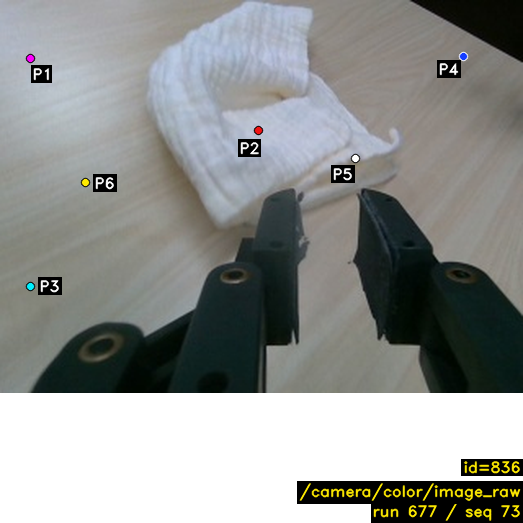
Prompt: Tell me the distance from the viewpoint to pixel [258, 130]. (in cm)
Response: 22 centimetres

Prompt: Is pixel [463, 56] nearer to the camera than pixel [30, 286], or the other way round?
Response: pixel [30, 286]

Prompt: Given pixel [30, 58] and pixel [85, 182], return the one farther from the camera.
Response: pixel [30, 58]

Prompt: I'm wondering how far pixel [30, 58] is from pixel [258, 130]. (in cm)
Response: 18 centimetres

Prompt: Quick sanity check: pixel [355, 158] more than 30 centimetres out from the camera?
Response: no

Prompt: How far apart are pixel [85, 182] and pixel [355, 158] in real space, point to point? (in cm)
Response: 16 centimetres

